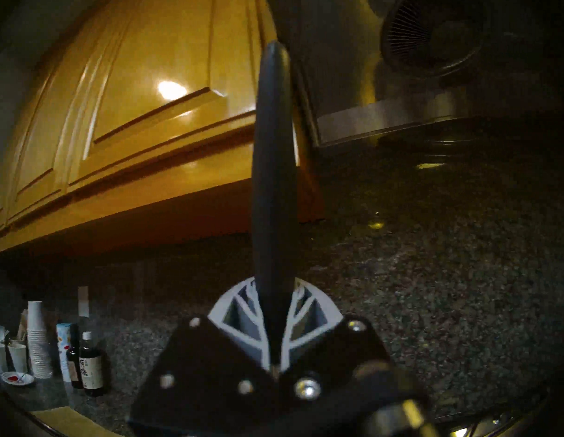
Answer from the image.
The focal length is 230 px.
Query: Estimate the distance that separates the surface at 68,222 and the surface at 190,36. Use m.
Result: 0.408
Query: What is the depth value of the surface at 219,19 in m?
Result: 0.318
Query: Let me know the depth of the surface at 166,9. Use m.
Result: 0.392
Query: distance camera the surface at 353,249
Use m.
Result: 0.481
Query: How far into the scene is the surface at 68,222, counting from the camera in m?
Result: 0.363
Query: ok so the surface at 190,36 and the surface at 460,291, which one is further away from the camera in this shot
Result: surface at 460,291
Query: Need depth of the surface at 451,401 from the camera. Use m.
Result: 0.357
